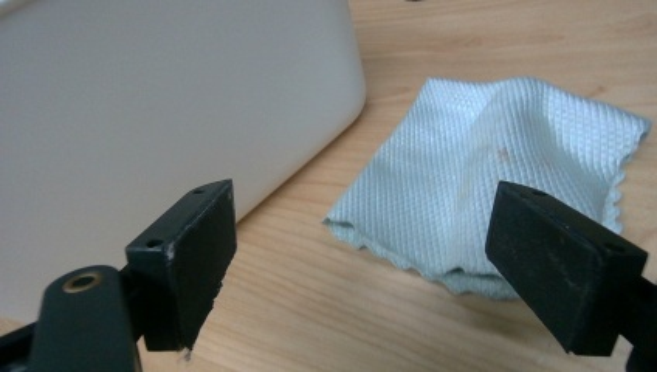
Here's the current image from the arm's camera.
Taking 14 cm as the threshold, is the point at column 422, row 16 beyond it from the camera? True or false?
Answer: True.
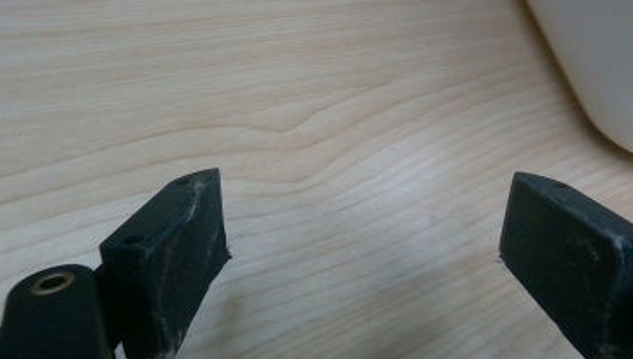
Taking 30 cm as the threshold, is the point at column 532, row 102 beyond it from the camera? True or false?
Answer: False.
